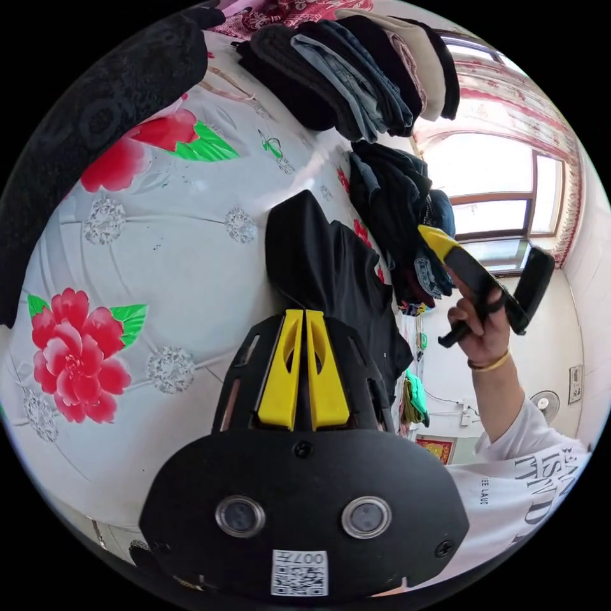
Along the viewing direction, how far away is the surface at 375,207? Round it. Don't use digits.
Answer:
forty-seven centimetres
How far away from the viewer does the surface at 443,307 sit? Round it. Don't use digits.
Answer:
two hundred twenty-four centimetres
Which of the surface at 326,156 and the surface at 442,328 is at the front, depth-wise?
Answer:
the surface at 326,156
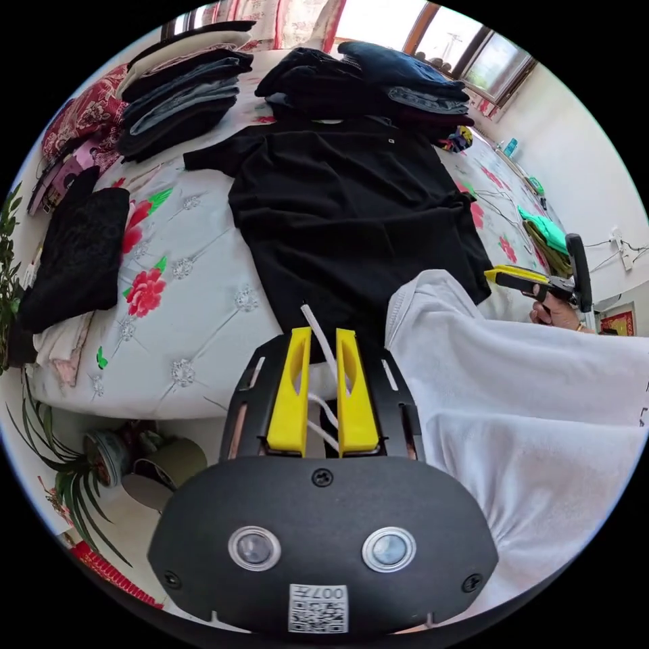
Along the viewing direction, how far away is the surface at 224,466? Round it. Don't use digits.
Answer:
five centimetres
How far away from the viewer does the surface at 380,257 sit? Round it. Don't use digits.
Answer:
twenty-nine centimetres
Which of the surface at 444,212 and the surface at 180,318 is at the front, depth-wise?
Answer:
the surface at 180,318
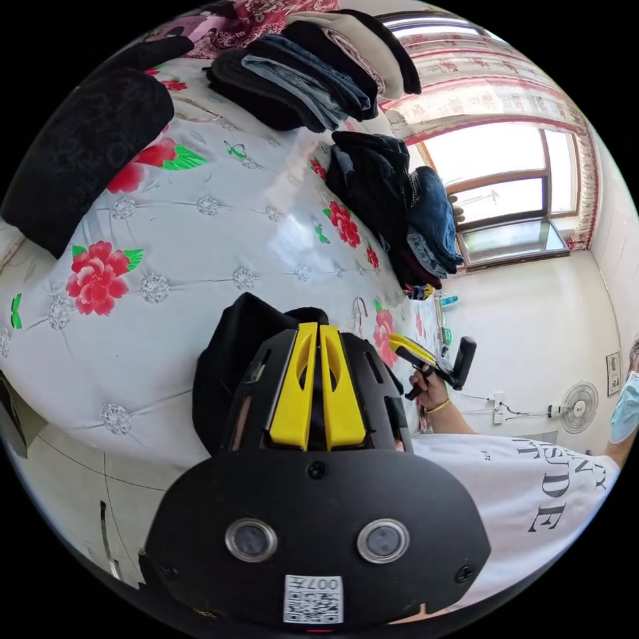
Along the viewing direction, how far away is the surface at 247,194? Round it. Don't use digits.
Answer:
twenty-nine centimetres
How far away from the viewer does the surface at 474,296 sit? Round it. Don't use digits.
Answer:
two hundred nine centimetres
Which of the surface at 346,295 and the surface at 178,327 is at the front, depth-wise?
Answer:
the surface at 178,327
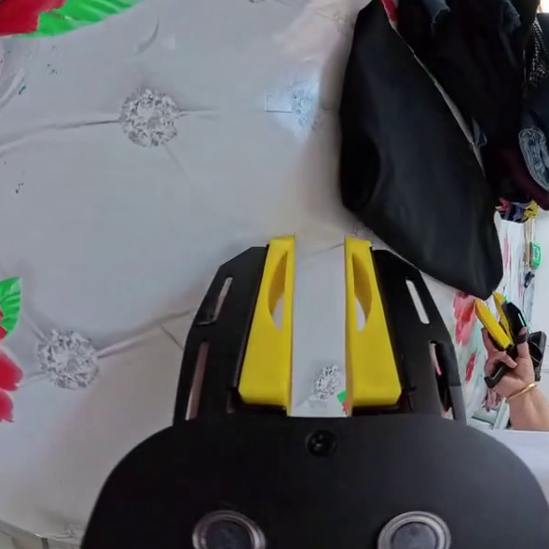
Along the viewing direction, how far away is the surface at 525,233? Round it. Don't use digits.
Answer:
one hundred thirty-seven centimetres
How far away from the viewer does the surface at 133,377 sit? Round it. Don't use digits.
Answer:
fifteen centimetres
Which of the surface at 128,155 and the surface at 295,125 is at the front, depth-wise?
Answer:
the surface at 128,155
